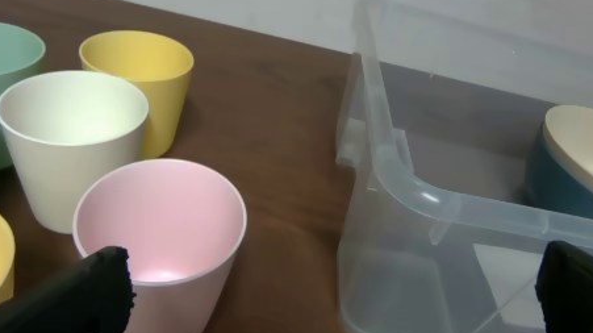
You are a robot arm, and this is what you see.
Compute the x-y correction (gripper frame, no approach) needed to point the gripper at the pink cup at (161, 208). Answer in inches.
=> It's 3.6 in left and 3.1 in down.
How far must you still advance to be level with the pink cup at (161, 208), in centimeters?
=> 11.9 cm more.
